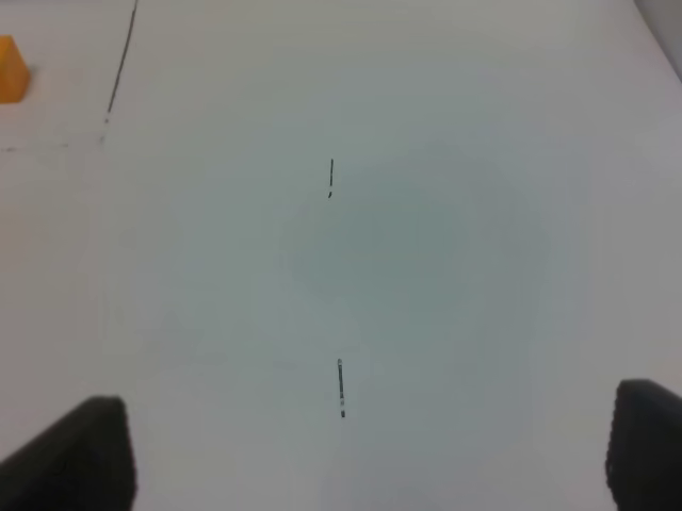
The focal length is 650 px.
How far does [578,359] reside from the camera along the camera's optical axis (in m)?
0.405

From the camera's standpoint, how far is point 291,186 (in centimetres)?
50.0

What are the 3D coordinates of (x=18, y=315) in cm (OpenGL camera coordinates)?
(-21.1, -3.8, -42.6)

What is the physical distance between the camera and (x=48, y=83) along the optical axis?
0.580 m

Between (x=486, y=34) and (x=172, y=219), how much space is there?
355mm

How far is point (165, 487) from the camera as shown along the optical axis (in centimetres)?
35.6

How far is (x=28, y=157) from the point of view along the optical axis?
1.707 ft

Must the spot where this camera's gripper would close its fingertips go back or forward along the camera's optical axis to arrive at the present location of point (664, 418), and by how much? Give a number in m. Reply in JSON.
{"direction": "back", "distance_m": 0.020}

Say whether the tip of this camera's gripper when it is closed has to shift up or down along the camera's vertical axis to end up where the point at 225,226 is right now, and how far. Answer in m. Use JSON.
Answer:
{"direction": "up", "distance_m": 0.052}

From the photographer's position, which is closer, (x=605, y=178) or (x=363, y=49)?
(x=605, y=178)

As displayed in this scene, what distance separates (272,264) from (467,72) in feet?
0.896

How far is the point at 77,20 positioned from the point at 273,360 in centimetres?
43.7

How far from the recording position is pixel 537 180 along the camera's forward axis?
0.504 m

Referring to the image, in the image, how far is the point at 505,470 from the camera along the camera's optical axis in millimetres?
361

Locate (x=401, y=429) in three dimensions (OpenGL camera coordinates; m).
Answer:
(0.033, -0.100, -0.376)

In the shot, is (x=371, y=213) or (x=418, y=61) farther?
(x=418, y=61)

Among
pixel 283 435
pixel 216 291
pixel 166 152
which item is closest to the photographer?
pixel 283 435

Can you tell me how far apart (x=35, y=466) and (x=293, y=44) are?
1.891 ft

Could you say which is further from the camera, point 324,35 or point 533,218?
point 324,35

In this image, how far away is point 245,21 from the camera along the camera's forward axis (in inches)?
25.30

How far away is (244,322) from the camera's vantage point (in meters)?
0.422

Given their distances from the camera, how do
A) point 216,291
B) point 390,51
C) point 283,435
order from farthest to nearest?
point 390,51 > point 216,291 > point 283,435

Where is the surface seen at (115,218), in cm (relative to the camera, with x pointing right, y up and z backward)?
(-16.7, 2.8, -47.9)

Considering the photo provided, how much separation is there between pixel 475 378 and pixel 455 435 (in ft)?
0.132

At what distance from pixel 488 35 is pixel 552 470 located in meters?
0.425

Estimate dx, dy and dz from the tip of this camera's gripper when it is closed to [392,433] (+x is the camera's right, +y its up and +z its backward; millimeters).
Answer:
(26, -72, -254)

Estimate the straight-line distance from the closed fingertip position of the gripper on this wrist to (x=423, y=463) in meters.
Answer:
0.261
